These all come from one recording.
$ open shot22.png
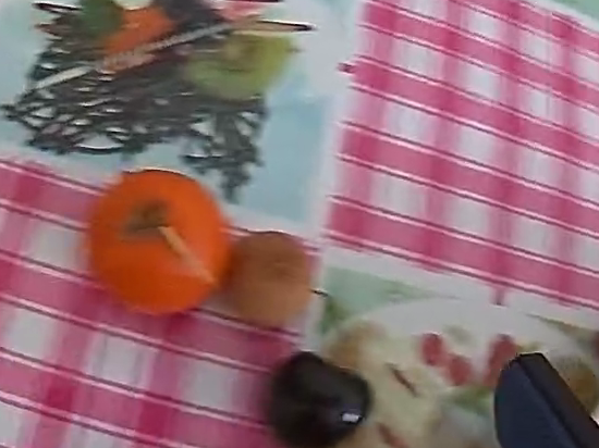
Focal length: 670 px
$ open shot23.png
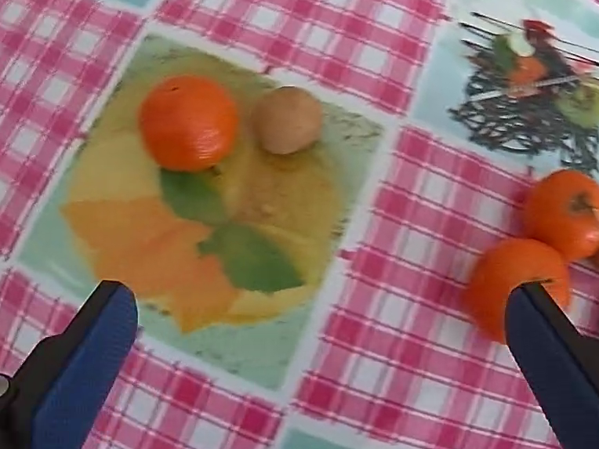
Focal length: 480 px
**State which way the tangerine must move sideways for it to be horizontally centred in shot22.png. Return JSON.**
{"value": "right"}

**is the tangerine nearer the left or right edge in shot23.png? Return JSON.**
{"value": "left"}

